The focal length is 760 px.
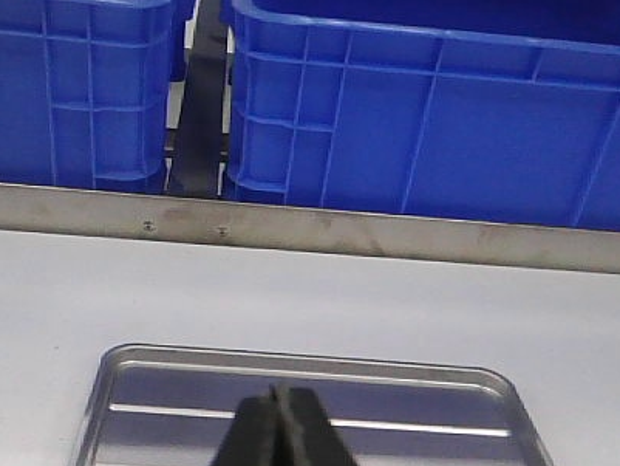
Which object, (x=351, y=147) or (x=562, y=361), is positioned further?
(x=351, y=147)

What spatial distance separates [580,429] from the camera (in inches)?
17.22

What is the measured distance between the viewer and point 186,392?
1.368ft

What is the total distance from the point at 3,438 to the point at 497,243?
1.279 feet

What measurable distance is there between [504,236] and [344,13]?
33.0 cm

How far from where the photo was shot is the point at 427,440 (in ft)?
1.332

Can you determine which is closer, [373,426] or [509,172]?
[373,426]

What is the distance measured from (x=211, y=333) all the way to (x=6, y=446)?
14.6 centimetres

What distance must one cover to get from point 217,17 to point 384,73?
0.447 m

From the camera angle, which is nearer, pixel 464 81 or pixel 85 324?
pixel 85 324

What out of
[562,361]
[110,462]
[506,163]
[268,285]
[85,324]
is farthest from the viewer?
[506,163]

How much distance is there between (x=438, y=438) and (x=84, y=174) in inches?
12.69

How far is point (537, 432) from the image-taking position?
1.354ft

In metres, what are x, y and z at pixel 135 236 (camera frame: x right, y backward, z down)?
(-0.135, -0.581, 0.002)

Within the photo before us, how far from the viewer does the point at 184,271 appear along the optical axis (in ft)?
1.774

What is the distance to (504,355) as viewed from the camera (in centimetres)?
49.6

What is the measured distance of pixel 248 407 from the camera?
105 millimetres

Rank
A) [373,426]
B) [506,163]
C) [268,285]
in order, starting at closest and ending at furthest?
[373,426] → [268,285] → [506,163]

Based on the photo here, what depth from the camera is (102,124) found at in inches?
21.39

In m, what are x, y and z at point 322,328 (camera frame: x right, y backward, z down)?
(0.008, -0.497, 0.063)

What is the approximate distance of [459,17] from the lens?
81.3 centimetres

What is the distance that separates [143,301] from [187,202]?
10.2 cm

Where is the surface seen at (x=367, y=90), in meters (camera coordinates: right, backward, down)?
(0.040, -0.542, -0.100)
